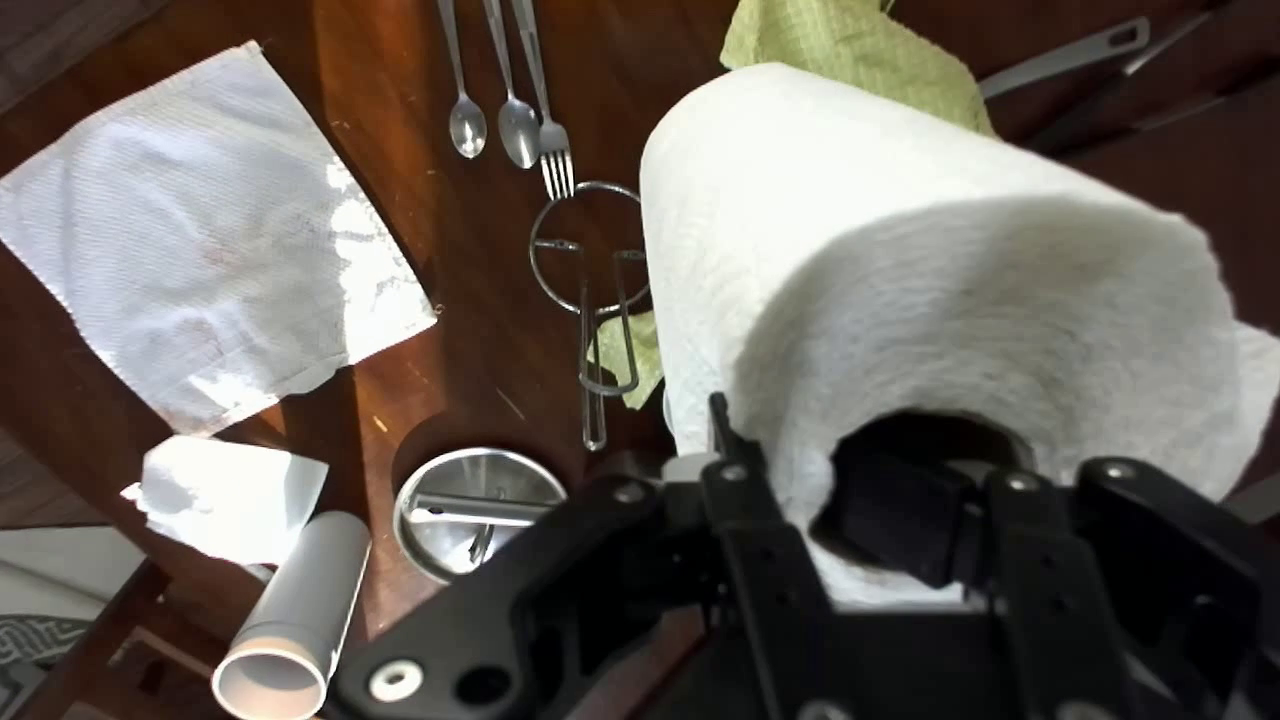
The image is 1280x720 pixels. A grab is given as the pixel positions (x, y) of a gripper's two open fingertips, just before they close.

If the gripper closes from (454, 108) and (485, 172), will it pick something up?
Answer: No

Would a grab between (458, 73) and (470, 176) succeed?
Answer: Yes

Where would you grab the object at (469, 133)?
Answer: [[455, 154], [485, 99]]

